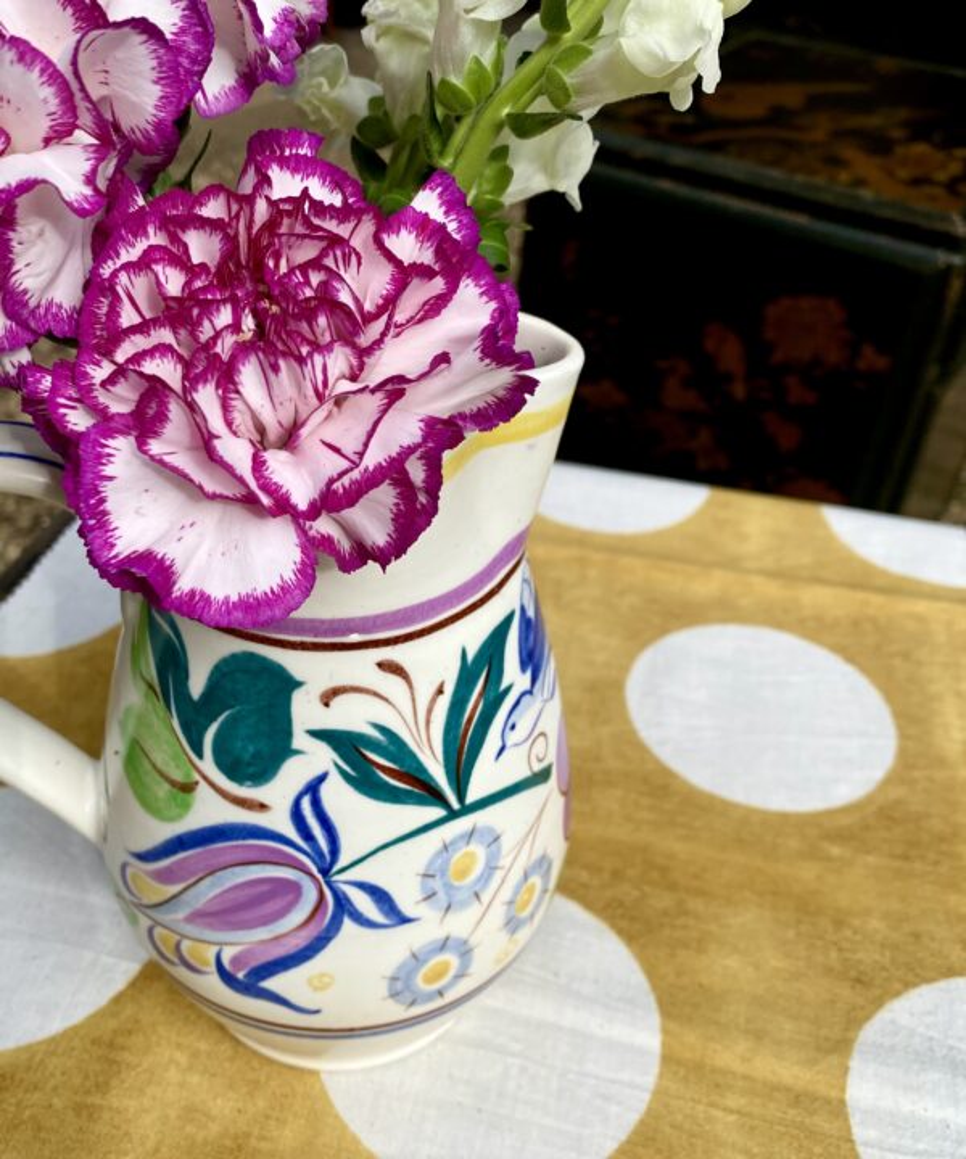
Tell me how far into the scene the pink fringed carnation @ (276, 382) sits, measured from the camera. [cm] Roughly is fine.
It's 24cm away.
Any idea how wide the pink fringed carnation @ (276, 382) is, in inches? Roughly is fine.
Approximately 3in.
